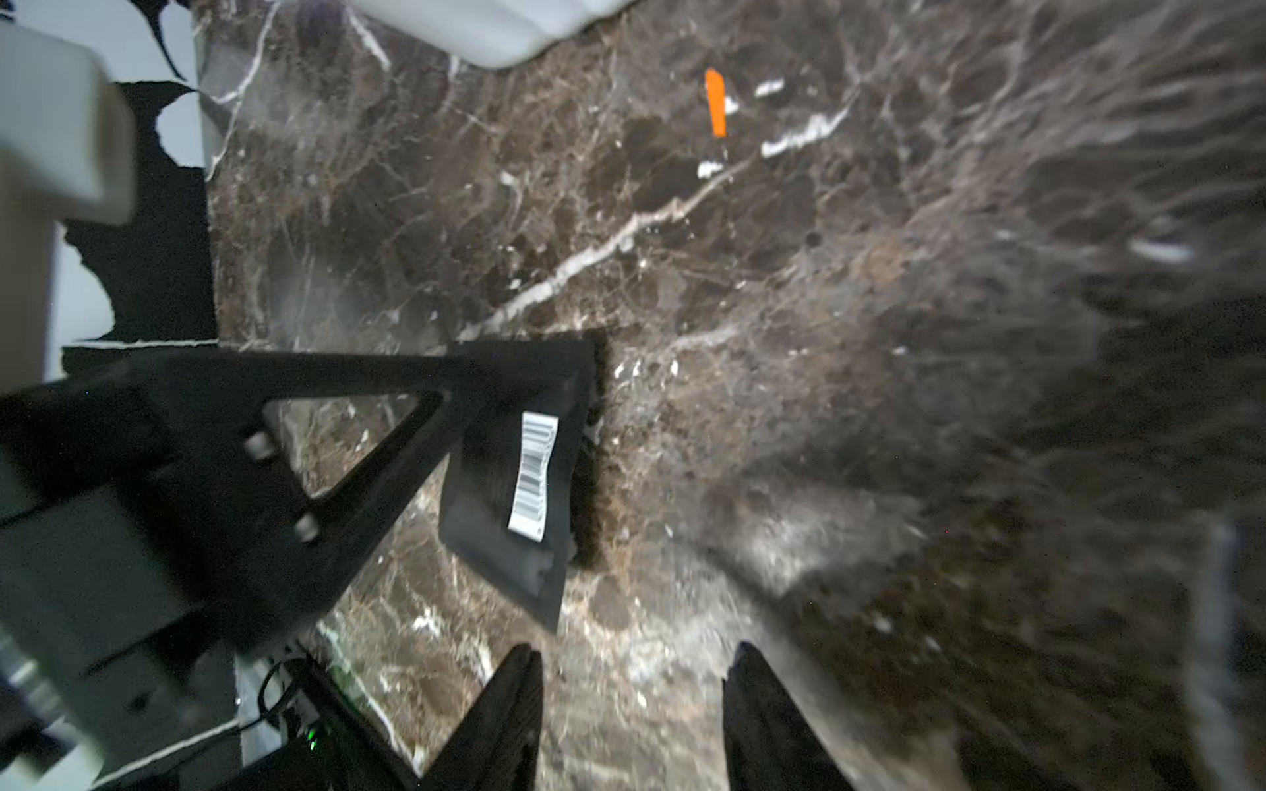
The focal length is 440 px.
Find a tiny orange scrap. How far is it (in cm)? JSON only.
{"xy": [715, 102], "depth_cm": 10.6}
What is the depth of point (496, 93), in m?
0.15
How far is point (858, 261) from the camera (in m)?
0.09
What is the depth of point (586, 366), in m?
0.13
